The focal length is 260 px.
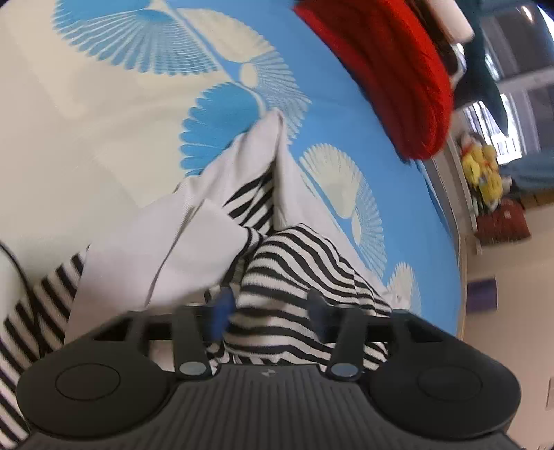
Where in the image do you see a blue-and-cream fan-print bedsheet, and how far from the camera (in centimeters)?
(114, 114), 18.5 centimeters

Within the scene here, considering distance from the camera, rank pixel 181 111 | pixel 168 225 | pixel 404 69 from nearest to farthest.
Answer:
pixel 168 225, pixel 181 111, pixel 404 69

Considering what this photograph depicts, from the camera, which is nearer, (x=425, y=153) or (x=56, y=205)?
(x=56, y=205)

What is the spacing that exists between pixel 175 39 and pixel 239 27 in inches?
5.64

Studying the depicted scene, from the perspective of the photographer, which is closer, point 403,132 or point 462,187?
point 403,132

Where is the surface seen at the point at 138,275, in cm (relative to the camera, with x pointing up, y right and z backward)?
(-3.4, -10.6, -18.2)

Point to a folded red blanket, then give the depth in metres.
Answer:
[391,69], 0.500 metres

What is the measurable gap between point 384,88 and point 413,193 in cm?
32.6

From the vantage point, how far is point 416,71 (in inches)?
18.04

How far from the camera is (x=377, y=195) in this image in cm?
50.4

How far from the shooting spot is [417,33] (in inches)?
15.70

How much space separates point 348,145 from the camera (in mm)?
461

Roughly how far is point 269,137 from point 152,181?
0.455 ft

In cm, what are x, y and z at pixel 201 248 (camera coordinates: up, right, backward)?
(-1.4, -6.2, -21.8)

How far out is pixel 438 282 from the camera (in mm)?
746

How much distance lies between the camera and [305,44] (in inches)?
17.83

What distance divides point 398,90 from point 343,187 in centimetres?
37.8

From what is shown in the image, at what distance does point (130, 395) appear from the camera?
0.045m

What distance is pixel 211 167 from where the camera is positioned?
0.232 meters
